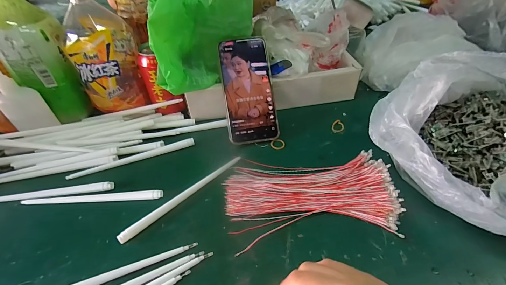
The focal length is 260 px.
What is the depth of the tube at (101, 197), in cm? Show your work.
Opposite edges: (22, 204), (163, 194)
Real span ~ 18.2 cm
Apparent span = sqrt((163 - 22)**2 + (204 - 194)**2) = 141 px
Distance from the camera = focal length * real span / apparent span = 260 * 18.2 / 141 = 33.6 cm
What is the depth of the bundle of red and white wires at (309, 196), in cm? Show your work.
Opposite edges: (225, 210), (398, 191)
Real span ~ 21.5 cm
Apparent span = sqrt((398 - 225)**2 + (210 - 191)**2) = 174 px
Distance from the camera = focal length * real span / apparent span = 260 * 21.5 / 174 = 32.1 cm
